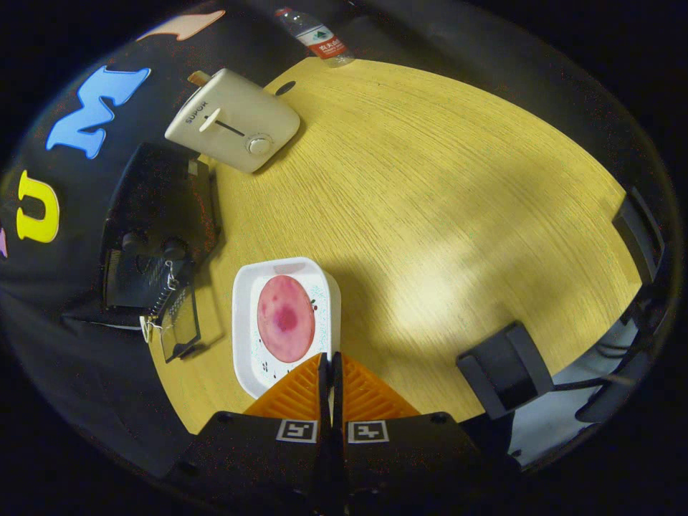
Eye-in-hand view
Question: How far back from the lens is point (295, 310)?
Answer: It's roughly 18.1 cm from the lens.

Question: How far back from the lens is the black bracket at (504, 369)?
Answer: It's roughly 11.0 cm from the lens.

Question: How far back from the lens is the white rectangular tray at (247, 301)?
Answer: It's roughly 22.0 cm from the lens.

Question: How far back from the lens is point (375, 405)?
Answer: It's roughly 8.2 cm from the lens.

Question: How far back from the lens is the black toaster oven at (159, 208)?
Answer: It's roughly 25.6 cm from the lens.

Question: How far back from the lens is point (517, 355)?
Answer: It's roughly 10.8 cm from the lens.

